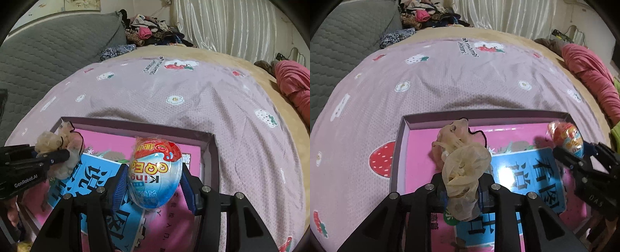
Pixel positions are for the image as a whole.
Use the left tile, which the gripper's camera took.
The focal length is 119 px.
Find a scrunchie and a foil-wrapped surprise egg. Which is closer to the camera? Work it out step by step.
Scrunchie: pixel (56, 141), depth ≈ 13.5 cm
Foil-wrapped surprise egg: pixel (155, 174), depth ≈ 9.0 cm
Comparison: 9.0 < 13.5
Closer: foil-wrapped surprise egg
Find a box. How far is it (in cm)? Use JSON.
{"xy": [135, 126], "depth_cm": 17.8}
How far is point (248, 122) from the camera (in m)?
0.184
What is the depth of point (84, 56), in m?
0.661
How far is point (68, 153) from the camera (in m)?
0.147
